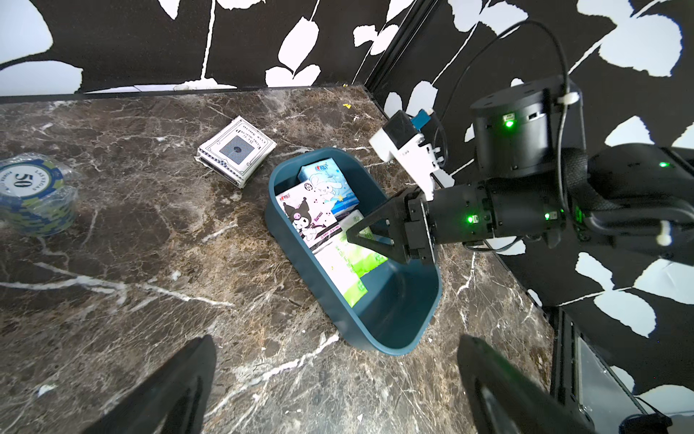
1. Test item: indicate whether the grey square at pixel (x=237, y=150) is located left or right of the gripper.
Going by the photo, left.
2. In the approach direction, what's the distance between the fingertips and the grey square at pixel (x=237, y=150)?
26.2 cm or so.
